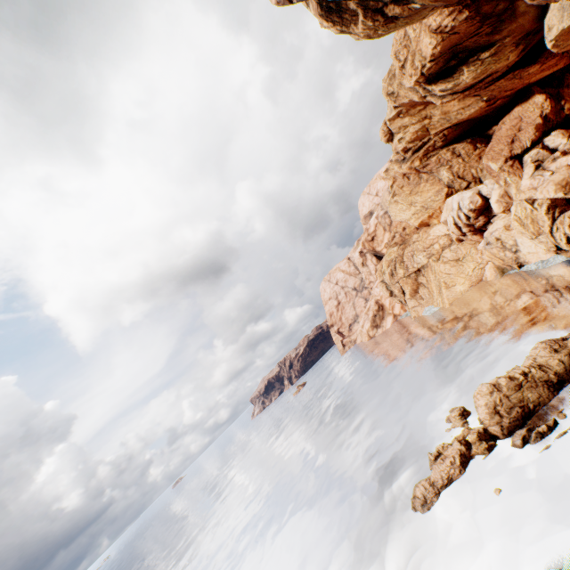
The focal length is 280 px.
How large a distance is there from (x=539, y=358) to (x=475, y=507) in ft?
37.0

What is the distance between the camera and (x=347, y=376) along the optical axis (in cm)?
7206

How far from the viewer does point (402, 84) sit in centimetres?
3853

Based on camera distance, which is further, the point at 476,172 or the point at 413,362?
the point at 476,172

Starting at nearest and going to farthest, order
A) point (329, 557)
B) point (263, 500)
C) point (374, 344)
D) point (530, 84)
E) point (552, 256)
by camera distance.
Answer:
1. point (329, 557)
2. point (552, 256)
3. point (530, 84)
4. point (263, 500)
5. point (374, 344)

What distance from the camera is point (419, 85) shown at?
115 ft

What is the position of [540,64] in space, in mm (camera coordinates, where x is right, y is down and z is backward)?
(27167, -23469, -30344)

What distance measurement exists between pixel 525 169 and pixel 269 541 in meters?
55.4

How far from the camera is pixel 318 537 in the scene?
26.8 meters

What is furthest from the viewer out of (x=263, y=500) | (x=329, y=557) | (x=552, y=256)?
(x=263, y=500)

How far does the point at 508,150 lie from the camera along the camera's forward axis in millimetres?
37375

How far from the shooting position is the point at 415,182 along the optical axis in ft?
195

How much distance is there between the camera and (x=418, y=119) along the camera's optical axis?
45344 mm

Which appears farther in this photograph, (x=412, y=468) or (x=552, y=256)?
(x=552, y=256)

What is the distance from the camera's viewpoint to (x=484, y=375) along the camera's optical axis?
26.7 m

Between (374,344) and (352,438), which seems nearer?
(352,438)

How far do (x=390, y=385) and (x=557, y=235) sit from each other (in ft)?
90.8

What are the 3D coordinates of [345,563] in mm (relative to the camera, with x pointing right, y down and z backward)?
(4532, 20981, -21484)

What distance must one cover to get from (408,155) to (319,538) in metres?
57.7

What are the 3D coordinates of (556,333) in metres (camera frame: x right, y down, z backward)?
(22.42, 4.01, -23.56)

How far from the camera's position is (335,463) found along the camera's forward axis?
3678 cm

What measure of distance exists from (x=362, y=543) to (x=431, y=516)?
6462mm

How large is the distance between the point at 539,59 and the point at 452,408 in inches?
1454
